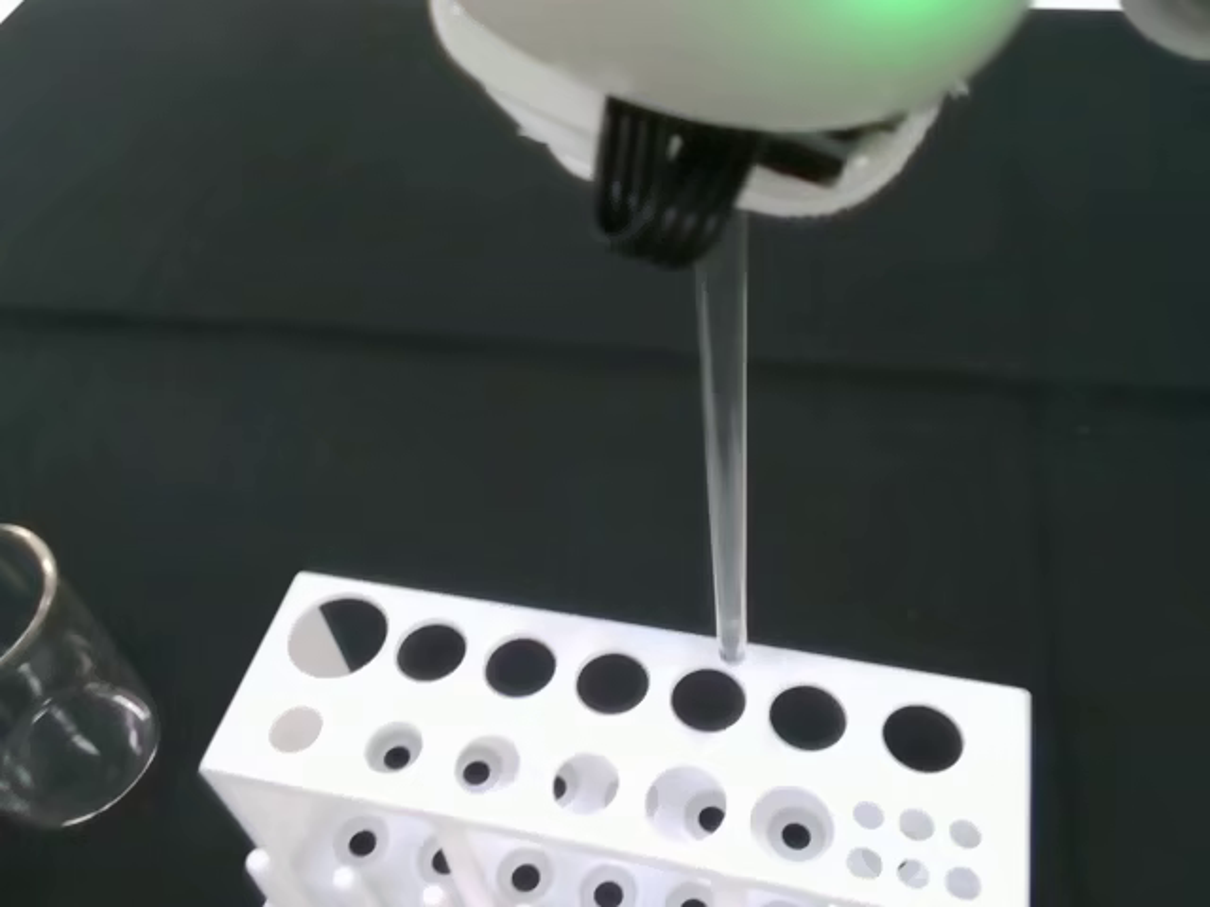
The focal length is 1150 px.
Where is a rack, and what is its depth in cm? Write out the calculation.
Pixel: (624, 764)
Edges: (212, 739), (1029, 739)
Size in pixels = 1029 - 212 = 817 px
Real size ~ 23.4 cm
Distance = focal length * real size / size in pixels = 1150 * 23.4 / 817 = 32.9 cm
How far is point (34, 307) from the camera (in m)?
0.620
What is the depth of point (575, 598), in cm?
47.3
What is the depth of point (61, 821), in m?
0.423
